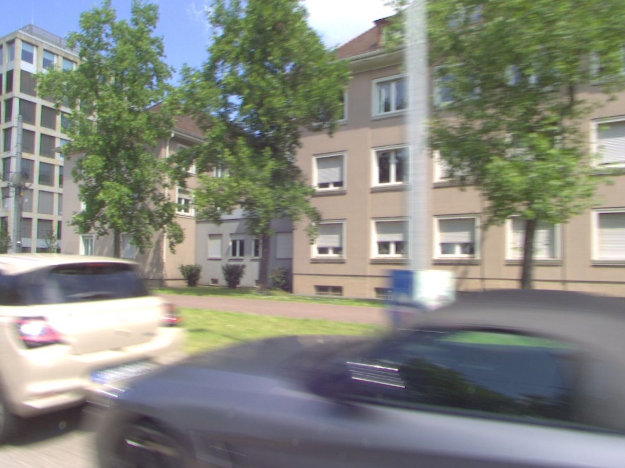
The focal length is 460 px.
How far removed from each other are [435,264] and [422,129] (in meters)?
18.4

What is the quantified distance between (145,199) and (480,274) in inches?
767

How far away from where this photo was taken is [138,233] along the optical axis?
1007 inches

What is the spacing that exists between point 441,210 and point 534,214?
925 centimetres

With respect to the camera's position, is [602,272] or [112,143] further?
[112,143]

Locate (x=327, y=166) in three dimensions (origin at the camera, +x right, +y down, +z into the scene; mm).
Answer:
(805, -3635, 26041)

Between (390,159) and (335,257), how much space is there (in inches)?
291

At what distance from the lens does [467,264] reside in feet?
71.3

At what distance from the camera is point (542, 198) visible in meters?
15.1

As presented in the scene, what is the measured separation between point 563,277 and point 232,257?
1975 centimetres

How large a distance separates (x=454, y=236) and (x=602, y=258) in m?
6.01

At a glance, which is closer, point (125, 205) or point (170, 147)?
point (125, 205)

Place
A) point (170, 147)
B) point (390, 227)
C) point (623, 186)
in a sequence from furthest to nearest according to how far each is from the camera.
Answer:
point (170, 147) → point (390, 227) → point (623, 186)

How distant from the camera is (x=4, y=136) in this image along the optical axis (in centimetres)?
6008

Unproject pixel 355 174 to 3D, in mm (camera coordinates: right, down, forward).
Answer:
(2288, -3055, 24913)

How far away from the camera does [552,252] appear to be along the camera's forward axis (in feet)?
66.4

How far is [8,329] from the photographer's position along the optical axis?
346cm

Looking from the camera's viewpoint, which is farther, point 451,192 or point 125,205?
point 125,205

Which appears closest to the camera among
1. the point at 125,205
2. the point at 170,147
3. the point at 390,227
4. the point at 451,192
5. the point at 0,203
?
the point at 451,192

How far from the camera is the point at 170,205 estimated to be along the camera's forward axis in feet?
88.7

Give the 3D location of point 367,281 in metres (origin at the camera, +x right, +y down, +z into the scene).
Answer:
(2.85, 2.40, 24.21)

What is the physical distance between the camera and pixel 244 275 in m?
30.5

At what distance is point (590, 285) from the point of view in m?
19.3
